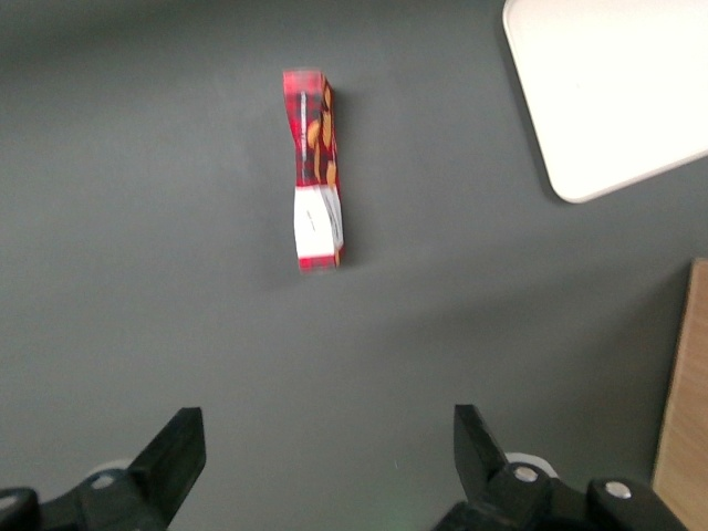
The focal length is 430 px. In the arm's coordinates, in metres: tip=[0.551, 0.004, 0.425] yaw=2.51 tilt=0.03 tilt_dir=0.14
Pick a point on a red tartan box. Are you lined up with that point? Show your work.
Red tartan box: pixel (305, 87)
Going straight down, the gripper lands at: (353, 251)
Gap right in the image ≈ -0.044 m
Gap up in the image ≈ 0.185 m
Image right, in the arm's axes = (cos(yaw), sin(yaw)) = (cos(2.51), sin(2.51)) = (-0.807, 0.590)
Image up, in the arm's axes = (-sin(yaw), cos(yaw)) = (-0.590, -0.807)
Move = gap right × image right + gap up × image up = -0.044 × (-0.807, 0.590) + 0.185 × (-0.590, -0.807) = (-0.074, -0.175) m
Goal = tip + move = (0.551, 0.004) + (-0.074, -0.175) = (0.477, -0.171) m
Distance to move = √((-0.074)² + (-0.175)²) = 0.190 m
Lined up (within 0.02 m)? 0.190 ≥ 0.02, so no
